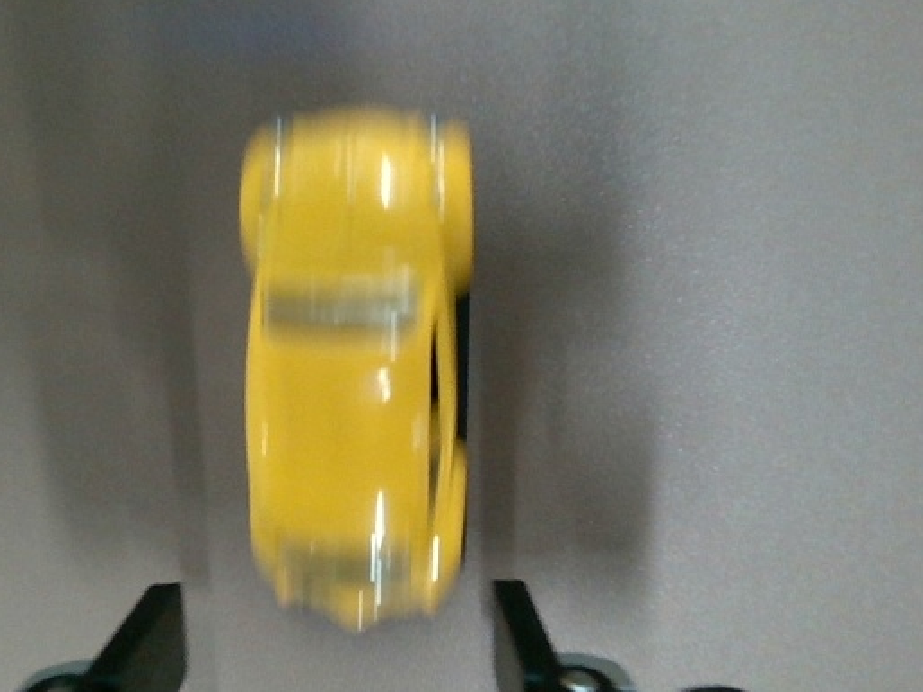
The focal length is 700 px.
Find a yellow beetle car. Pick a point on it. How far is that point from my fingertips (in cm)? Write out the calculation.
Where the fingertips would meet: pixel (339, 604), depth ≈ 16.4 cm
Yellow beetle car: pixel (354, 387), depth ≈ 11.7 cm
Forward = object depth − fingertip depth = 11.7 − 16.4 = -4.7 cm
Right of the fingertips ≈ 0.6 cm
Down from the fingertips ≈ -5.4 cm
Total distance = √(forward² + right² + down²) = √((-4.7)² + 0.6² + (-5.4)²) = 7.2 cm
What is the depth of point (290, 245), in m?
0.119
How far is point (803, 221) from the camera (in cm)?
13.7
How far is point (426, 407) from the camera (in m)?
0.118
